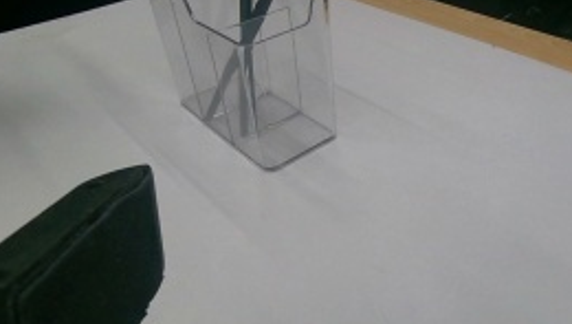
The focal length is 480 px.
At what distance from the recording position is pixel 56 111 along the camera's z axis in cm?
39.6

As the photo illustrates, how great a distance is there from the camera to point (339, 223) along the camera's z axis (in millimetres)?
262

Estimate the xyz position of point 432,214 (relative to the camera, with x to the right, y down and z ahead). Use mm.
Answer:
(81, 29, 258)

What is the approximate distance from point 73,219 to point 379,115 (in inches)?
11.58

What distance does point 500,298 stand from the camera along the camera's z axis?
0.690 feet

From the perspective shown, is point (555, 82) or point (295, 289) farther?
point (555, 82)

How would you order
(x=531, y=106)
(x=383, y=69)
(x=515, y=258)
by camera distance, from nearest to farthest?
(x=515, y=258), (x=531, y=106), (x=383, y=69)

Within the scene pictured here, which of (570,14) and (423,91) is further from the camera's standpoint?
(570,14)

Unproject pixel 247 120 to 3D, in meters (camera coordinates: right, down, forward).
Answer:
(-0.022, -0.025, 0.293)

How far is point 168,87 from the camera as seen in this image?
0.411 m

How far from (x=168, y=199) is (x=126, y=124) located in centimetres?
10.2

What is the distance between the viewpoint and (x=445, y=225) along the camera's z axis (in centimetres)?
25.0

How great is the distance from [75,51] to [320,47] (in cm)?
30.4

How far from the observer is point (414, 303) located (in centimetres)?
21.6

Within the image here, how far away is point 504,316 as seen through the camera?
203 millimetres

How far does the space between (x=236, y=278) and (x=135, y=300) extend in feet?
0.555

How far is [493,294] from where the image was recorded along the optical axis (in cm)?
21.3
